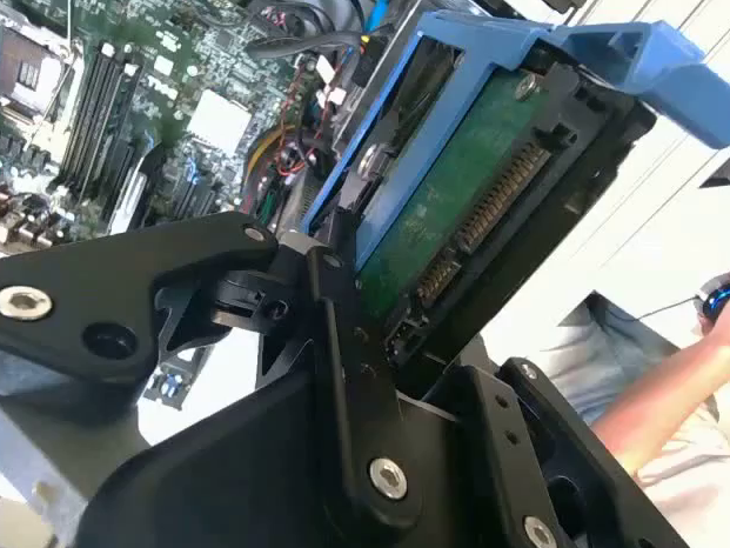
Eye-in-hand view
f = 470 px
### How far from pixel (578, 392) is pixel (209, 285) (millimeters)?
I get 775mm.

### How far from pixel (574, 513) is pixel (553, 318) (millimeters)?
I get 509mm.

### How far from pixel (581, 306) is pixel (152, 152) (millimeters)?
I get 685mm.

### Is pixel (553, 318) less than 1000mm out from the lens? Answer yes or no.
yes

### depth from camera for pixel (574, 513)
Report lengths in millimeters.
Estimated at 96mm.

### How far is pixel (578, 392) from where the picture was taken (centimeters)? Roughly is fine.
75cm from the camera.

